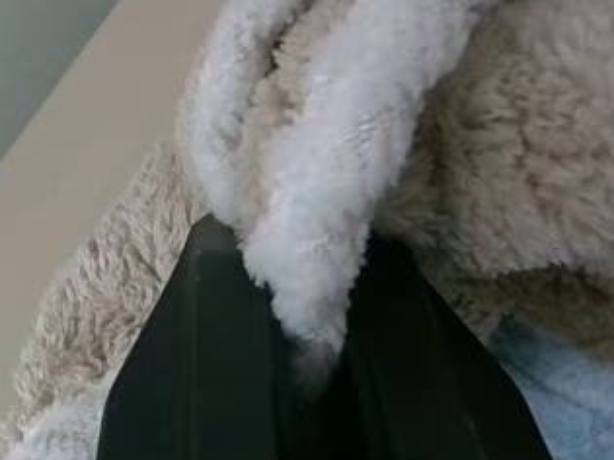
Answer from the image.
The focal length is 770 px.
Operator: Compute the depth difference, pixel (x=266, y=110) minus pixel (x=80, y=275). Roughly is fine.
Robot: -3 cm
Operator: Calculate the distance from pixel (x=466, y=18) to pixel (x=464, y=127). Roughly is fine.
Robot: 1 cm
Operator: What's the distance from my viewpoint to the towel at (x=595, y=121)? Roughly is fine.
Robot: 7 cm
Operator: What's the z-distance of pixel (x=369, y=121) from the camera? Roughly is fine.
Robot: 6 cm
